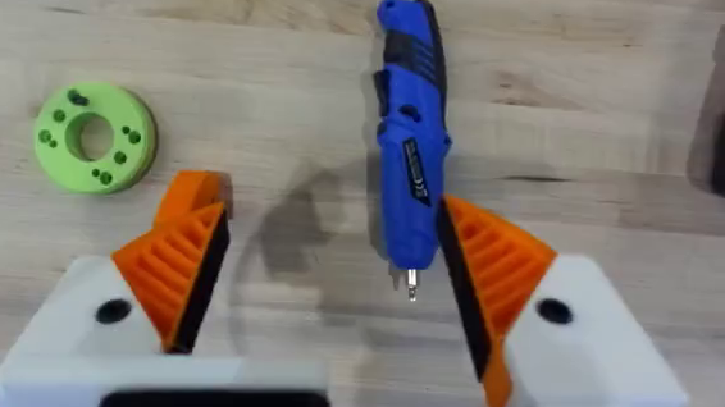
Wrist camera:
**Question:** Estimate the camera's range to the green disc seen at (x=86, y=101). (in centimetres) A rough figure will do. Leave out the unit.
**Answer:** 36

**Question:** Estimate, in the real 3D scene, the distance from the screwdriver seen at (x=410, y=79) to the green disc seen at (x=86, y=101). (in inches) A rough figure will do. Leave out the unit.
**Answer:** 10

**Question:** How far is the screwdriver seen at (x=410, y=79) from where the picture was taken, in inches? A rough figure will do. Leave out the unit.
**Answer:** 14

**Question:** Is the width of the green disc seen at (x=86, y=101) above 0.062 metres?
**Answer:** yep

